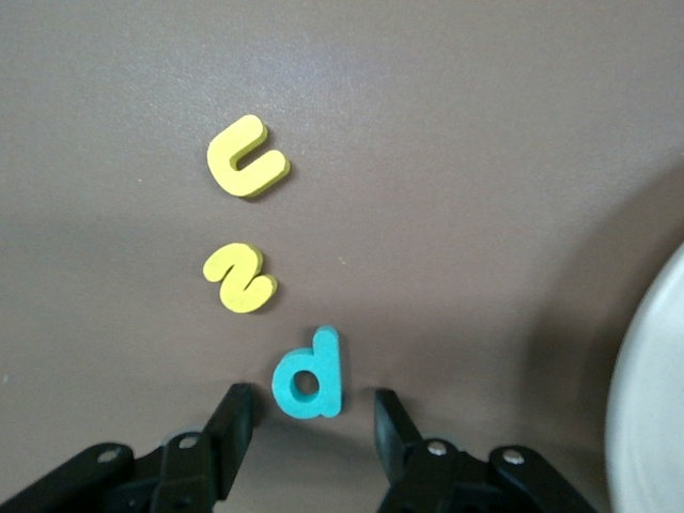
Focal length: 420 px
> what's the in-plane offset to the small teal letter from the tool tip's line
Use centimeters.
About 0.2 centimeters right and 2.5 centimeters up.
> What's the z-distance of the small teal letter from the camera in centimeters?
14.6 centimeters or so.
